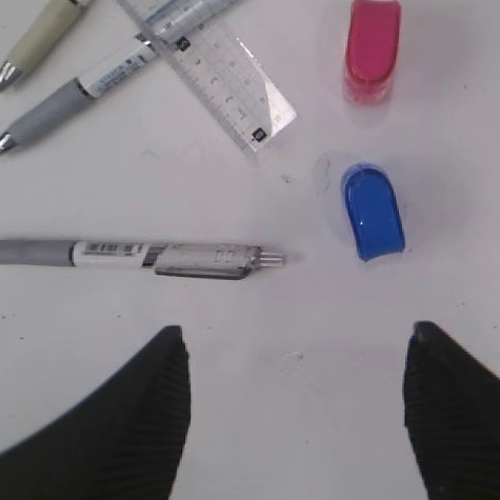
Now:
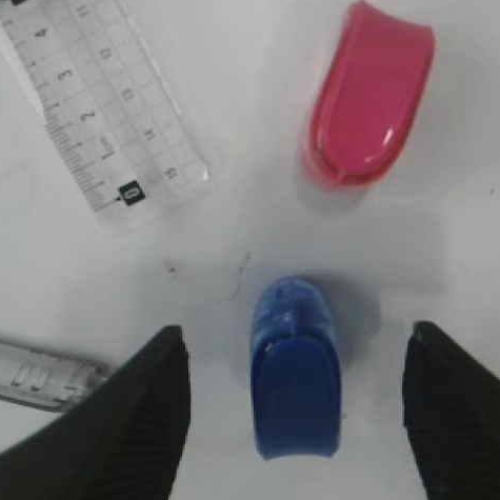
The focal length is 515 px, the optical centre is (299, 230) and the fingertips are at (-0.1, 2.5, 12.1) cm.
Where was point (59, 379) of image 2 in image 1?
[238, 255]
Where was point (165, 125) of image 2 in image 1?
[270, 93]
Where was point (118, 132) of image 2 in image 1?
[246, 103]
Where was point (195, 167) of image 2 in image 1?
[289, 112]
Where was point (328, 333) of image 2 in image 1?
[382, 171]
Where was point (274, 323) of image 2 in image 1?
[352, 173]
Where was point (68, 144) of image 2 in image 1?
[222, 117]
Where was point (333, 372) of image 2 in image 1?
[389, 191]
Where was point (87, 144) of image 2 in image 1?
[231, 114]
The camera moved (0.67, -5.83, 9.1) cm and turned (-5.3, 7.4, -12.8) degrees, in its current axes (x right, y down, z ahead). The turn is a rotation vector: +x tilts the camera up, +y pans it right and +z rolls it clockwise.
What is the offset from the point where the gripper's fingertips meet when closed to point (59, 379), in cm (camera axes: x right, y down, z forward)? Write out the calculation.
In image 1: (238, 255)
Lens distortion: small
Corrected for the turn = (238, 255) rotated by (5.3, -7.4, 12.8) degrees = (171, 186)
Parallax in y = 186 - 379 = -193 px
Pixels from centre = 186 - 230 = -44 px
Depth = (focal length * move down - pixels from centre * move ahead) / parallax = (515 * (-5.83) - (-44) * 9.1) / (-193) = (-3002.45 - (-400.4)) / (-193) = -2602.05 / (-193) = 13.5 cm
Right of the camera = (x - centre x) * depth / focal length = (59 - 299) * 13.5 / 515 = -6.3 cm
Down from the camera = (y - centre y) * depth / focal length = (379 - 230) * 13.5 / 515 = 3.9 cm
From the fingertips = (right, down, depth) - fingertips = (-6.3, 3.9, 13.5) - (-0.1, 2.5, 12.1) = (-6.2, 1.4, 1.4) cm
Is that point where the fingertips would close? no
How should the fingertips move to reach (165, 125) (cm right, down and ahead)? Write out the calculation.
In image 1: (270, 93)
Lens distortion: small
Corrected for the turn = (270, 93) rotated by (5.3, -7.4, 12.8) degrees = (239, 28)
Parallax in y = 28 - 125 = -97 px
Pixels from centre = 28 - 230 = -202 px
Depth = (focal length * move down - pixels from centre * move ahead) / parallax = (515 * (-5.83) - (-202) * 9.1) / (-97) = (-3002.45 - (-1838.2)) / (-97) = -1164.25 / (-97) = 12.0 cm
Right of the camera = (x - centre x) * depth / focal length = (165 - 299) * 12.0 / 515 = -3.1 cm
Down from the camera = (y - centre y) * depth / focal length = (125 - 230) * 12.0 / 515 = -2.4 cm
From the fingertips = (right, down, depth) - fingertips = (-3.1, -2.4, 12.0) - (-0.1, 2.5, 12.1) = (-3.0, -4.9, -0.1) cm
Is that point where the fingertips would close? no
